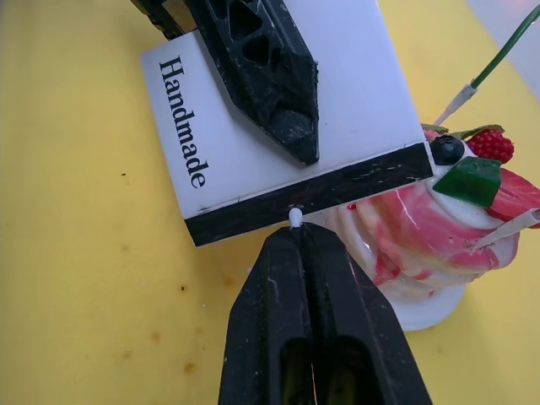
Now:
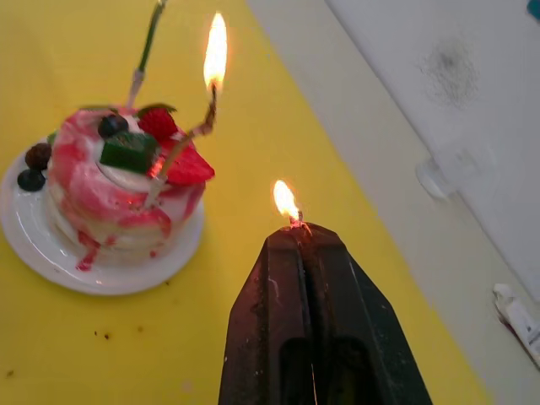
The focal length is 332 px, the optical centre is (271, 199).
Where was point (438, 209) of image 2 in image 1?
out of view
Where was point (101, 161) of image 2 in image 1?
[435, 188]
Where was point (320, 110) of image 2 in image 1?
out of view
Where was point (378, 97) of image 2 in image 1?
out of view
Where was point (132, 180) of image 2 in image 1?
[470, 214]
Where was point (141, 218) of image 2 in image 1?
[472, 257]
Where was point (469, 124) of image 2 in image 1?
out of view
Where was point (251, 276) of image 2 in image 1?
on the gripper
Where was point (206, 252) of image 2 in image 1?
[465, 296]
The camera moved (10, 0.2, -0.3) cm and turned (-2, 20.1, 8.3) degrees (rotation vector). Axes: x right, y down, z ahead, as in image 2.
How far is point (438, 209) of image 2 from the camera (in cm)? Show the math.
Match in image 1: out of view, so can't triangulate
Estimated depth ~ 50.1 cm
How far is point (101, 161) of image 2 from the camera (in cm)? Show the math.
Match in image 1: (435, 188)
Lens distortion: small
Corrected for the turn = (435, 188) rotated by (2, -20.1, -8.3) degrees = (304, 165)
Parallax in x = 304 - 101 = 203 px
Pixels from centre = 304 - 271 = 33 px
Depth = (focal length * move right - pixels from centre * move ahead) / parallax = (332 * 10 - 33 * (-0.3)) / 203 = (3320 - (-9.9)) / 203 = 3329.9 / 203 = 16.4 cm
